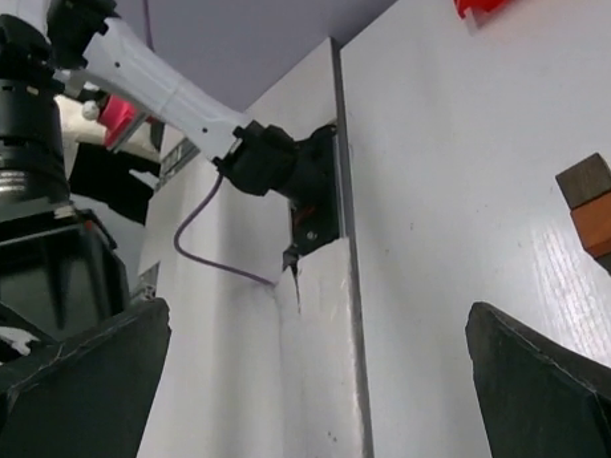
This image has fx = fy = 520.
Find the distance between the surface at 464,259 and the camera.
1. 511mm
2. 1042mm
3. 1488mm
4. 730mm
1
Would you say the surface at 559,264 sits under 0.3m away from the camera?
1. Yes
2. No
2
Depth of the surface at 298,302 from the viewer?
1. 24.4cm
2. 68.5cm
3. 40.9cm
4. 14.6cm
2
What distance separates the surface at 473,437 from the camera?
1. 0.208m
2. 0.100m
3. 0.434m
3
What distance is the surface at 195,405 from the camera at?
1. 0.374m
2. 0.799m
2
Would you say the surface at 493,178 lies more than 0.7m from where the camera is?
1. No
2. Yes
1
